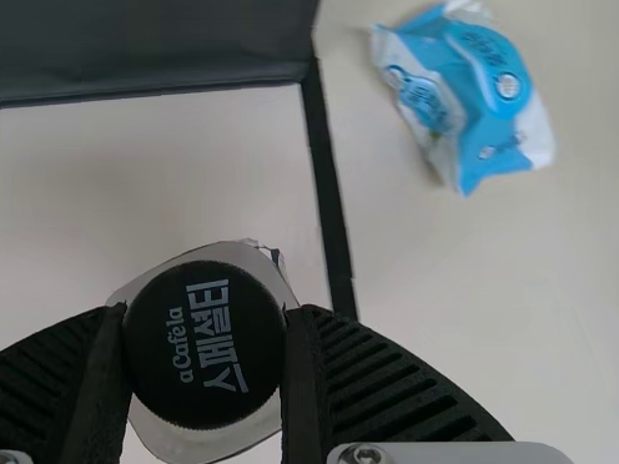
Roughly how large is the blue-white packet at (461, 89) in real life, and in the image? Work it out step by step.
True size ~ 13.3 cm
Opposite edges: (423, 12), (503, 172)
Apparent size = sqrt((503 - 423)**2 + (172 - 12)**2) = 179 px
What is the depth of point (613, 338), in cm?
34.2
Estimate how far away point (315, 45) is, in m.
0.385
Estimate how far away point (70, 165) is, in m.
0.359
